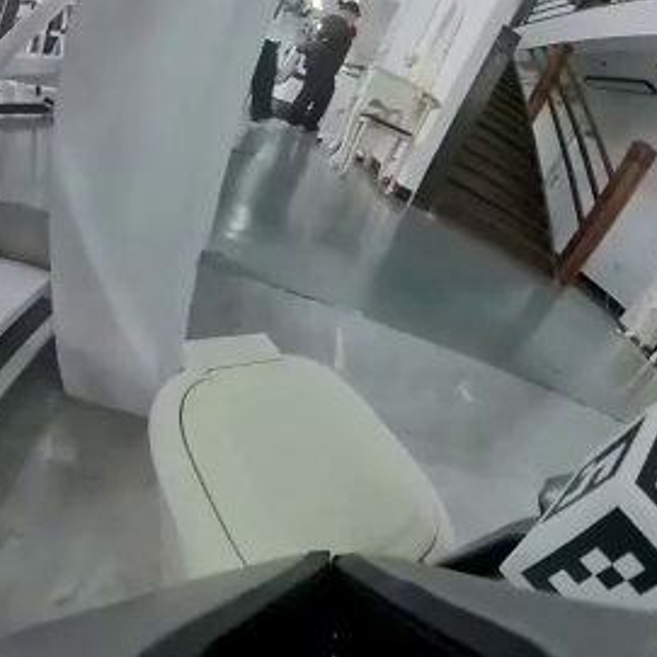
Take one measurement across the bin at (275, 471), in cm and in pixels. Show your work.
Real size ≈ 23.3 cm
Edges: (150, 462), (401, 442)
Size in pixels = √((401 - 150)² + (462 - 442)²) = 252 px
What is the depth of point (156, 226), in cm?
48.4
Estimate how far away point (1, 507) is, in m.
0.490
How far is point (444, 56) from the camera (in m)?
1.998
